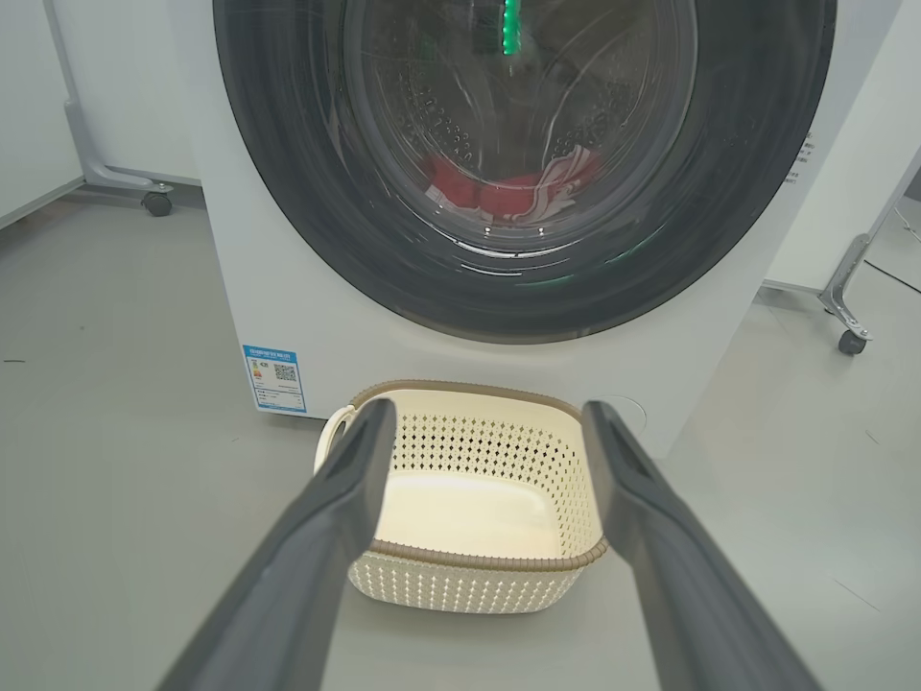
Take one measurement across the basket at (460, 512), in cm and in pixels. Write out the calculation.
True size ≈ 22.0 cm
Edges: (460, 384), (460, 611)
Size in pixels = 611 − 384 = 227 px
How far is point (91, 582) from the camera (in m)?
0.42
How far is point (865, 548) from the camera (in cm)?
59.2
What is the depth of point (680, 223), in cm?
40.3
